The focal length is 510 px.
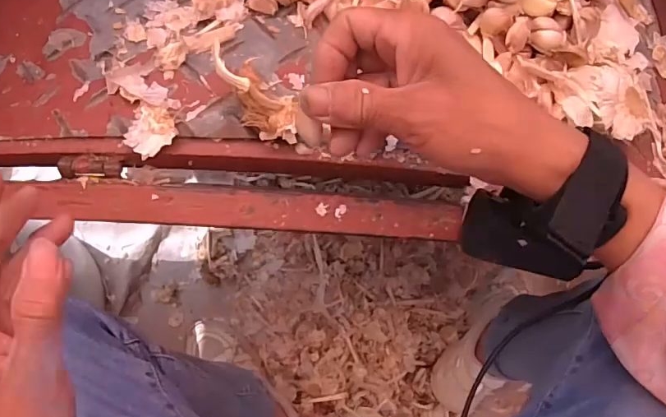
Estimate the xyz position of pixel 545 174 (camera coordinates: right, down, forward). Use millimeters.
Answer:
(92, -17, 207)

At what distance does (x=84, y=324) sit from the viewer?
1.088 ft

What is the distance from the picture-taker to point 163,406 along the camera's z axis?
1.133ft

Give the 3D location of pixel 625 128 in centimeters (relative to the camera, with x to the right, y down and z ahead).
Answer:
(22.2, -6.5, 33.5)

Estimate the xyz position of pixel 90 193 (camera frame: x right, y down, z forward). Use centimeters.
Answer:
(-15.1, -1.2, 29.2)

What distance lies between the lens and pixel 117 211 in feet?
0.960

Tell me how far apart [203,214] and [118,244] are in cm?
49.4

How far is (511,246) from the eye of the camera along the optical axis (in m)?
0.248

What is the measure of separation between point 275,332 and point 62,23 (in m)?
0.481

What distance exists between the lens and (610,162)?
0.195 metres

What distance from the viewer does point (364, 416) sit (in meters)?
0.634

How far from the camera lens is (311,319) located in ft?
2.127

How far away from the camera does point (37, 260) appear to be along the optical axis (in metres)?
0.176

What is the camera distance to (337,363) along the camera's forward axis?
0.636 m
